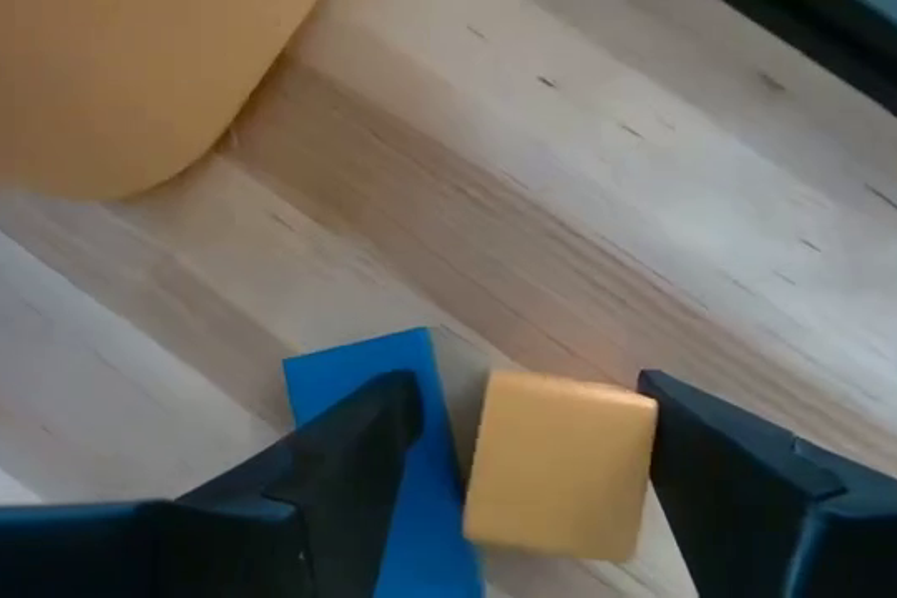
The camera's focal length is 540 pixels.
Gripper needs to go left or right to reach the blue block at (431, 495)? Pretty sure it's left.
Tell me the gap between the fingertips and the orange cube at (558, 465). 0.8 in from the fingertips.
